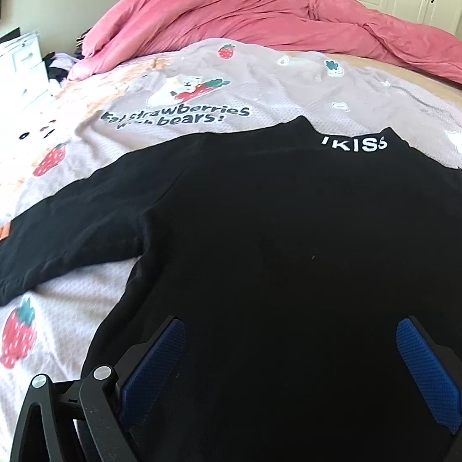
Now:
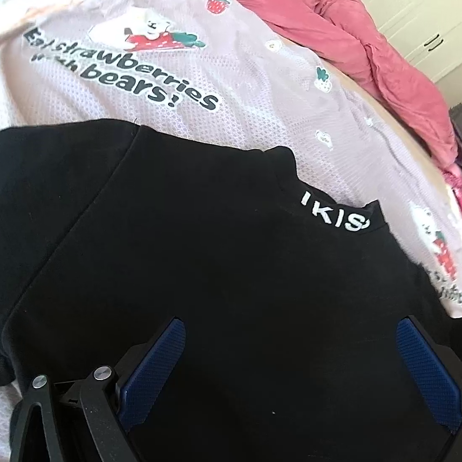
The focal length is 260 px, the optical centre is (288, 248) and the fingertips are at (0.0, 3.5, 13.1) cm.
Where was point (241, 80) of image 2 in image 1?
[263, 92]
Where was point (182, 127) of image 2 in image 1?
[231, 129]
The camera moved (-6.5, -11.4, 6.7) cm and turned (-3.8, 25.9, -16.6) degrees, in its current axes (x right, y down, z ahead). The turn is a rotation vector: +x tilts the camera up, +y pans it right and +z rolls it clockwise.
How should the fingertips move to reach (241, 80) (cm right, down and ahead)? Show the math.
Same point in image 1: (263, 92)
Lens distortion: too large to triangulate
Depth by eye ≈ 25.0 cm
Right of the camera ≈ -5.4 cm
Down from the camera ≈ -19.3 cm
From the fingertips = (right, down, depth) - fingertips = (-5.4, -19.3, 25.0) - (0.0, 3.5, 13.1) = (-5.4, -22.8, 11.9) cm
Between the fingers? no
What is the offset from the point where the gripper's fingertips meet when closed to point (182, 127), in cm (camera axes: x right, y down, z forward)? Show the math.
Same point in image 1: (231, 129)
Lens distortion: too large to triangulate
Depth by eye ≈ 18.2 cm
Right of the camera ≈ -8.6 cm
Down from the camera ≈ -9.9 cm
From the fingertips = (right, down, depth) - fingertips = (-8.6, -9.9, 18.2) - (0.0, 3.5, 13.1) = (-8.6, -13.4, 5.1) cm
Between the fingers? no
